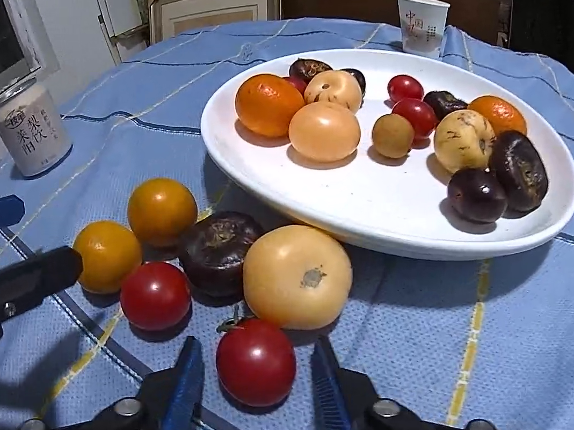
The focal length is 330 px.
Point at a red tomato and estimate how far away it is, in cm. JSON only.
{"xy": [153, 297], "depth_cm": 13.3}
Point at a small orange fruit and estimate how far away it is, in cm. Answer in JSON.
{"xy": [267, 100], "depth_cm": 18.8}
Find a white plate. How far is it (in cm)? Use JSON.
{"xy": [380, 207], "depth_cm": 16.4}
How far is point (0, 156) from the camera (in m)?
0.92
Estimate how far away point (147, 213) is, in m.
0.16
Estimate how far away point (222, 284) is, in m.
0.14
